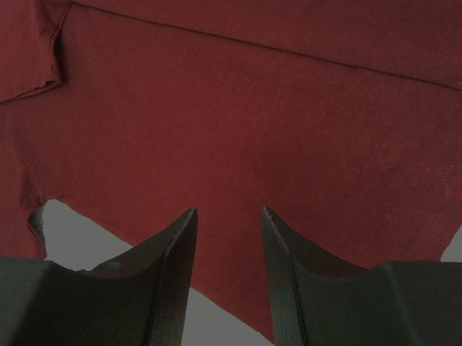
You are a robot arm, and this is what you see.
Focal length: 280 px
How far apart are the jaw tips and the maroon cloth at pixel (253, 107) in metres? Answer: ~0.103 meters
